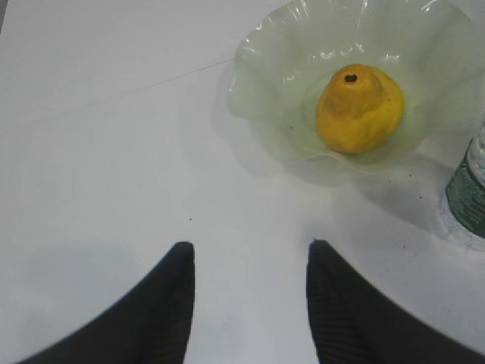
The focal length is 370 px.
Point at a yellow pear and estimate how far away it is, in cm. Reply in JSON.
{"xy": [361, 108], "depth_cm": 28.8}
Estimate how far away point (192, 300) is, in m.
0.116
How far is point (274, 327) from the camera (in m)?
0.280
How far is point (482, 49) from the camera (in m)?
0.309
